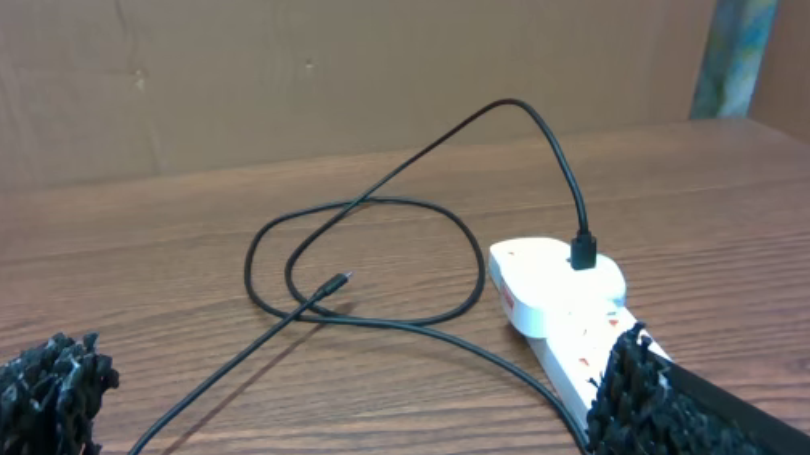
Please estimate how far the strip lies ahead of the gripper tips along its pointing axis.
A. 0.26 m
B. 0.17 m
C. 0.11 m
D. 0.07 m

B

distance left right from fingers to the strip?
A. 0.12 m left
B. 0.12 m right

B

